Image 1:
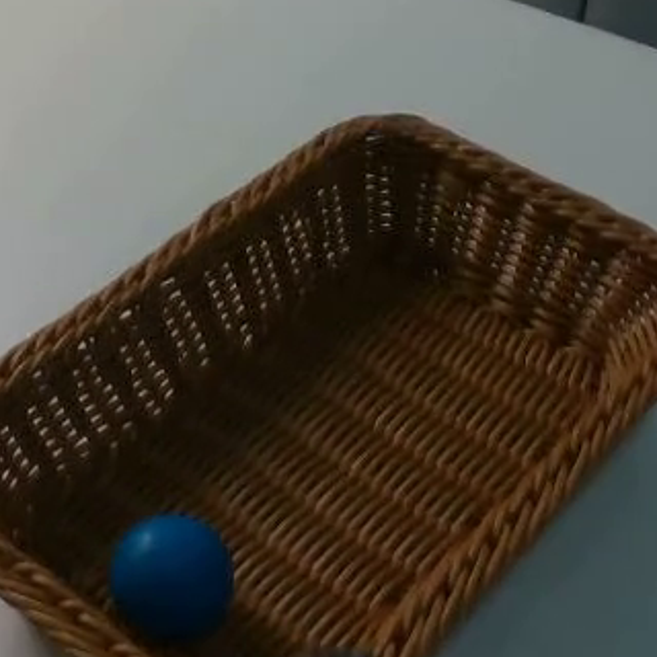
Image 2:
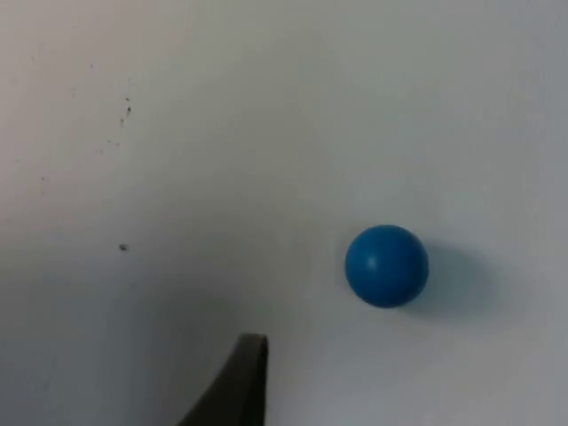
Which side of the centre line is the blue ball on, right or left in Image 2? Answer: right
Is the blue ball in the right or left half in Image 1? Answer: left
